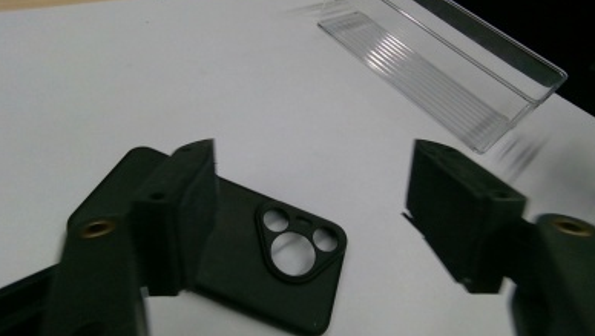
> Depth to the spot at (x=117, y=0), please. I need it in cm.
Around 35.5 cm.
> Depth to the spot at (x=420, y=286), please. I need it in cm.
Around 23.6 cm.
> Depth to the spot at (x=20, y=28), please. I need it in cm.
Around 29.1 cm.
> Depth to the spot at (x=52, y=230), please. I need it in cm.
Around 19.5 cm.
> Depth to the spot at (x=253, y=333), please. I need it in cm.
Around 19.0 cm.
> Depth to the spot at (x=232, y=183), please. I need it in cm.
Around 23.7 cm.
